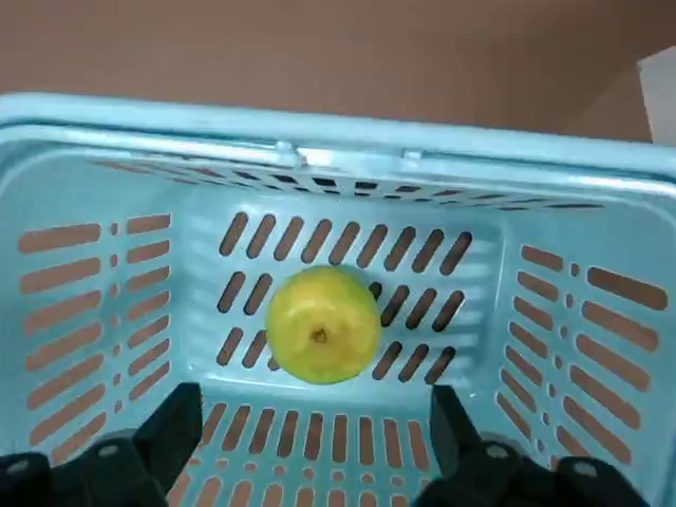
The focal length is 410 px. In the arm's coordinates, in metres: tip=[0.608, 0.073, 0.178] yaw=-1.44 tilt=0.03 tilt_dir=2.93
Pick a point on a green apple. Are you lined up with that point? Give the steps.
Green apple: at (321, 323)
Going straight down, the gripper lands at: (331, 310)
Error right in the image ≈ -0.006 m
Error up in the image ≈ -0.008 m
Image right, in the arm's axes = (cos(yaw), sin(yaw)) = (cos(-1.44), sin(-1.44)) = (0.130, -0.991)
Image up, in the arm's axes = (-sin(yaw), cos(yaw)) = (0.991, 0.130)
Move = error right × image right + error up × image up = -0.006 × (0.130, -0.991) + (-0.008) × (0.991, 0.130) = (-0.009, 0.005) m
Goal = tip + move = (0.608, 0.073) + (-0.009, 0.005) = (0.599, 0.078) m
Length of the move = √((-0.009)² + 0.005²) = 0.010 m
Lined up (within 0.02 m)? 0.010 < 0.02, so yes
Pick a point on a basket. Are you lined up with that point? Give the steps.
Basket: at (592, 339)
Going straight down, the gripper lands at: (331, 310)
Error right in the image ≈ 0.144 m
Error up in the image ≈ -0.004 m
Image right, in the arm's axes = (cos(yaw), sin(yaw)) = (cos(-1.44), sin(-1.44)) = (0.130, -0.991)
Image up, in the arm's axes = (-sin(yaw), cos(yaw)) = (0.991, 0.130)
Move = error right × image right + error up × image up = 0.144 × (0.130, -0.991) + (-0.004) × (0.991, 0.130) = (0.015, -0.143) m
Goal = tip + move = (0.608, 0.073) + (0.015, -0.143) = (0.623, -0.070) m
Length of the move = √(0.015² + (-0.143)²) = 0.144 m
Lined up (within 0.02 m)? 0.144 ≥ 0.02, so no
